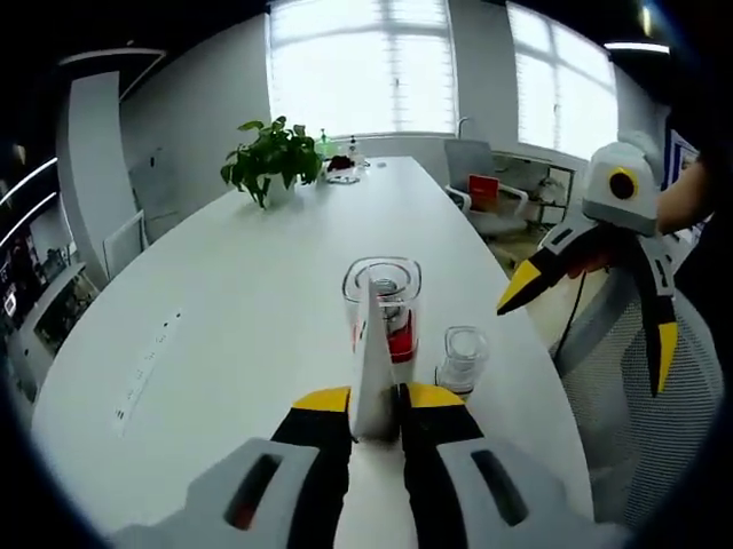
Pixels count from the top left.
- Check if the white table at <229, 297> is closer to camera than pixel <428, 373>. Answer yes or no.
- No
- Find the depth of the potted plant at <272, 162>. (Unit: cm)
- About 66.9 centimetres
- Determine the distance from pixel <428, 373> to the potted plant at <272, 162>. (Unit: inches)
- About 28.9 inches
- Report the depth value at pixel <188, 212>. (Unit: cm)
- About 227.8 centimetres
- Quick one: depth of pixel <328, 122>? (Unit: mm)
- About 1956 millimetres
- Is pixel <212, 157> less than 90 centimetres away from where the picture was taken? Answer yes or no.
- No
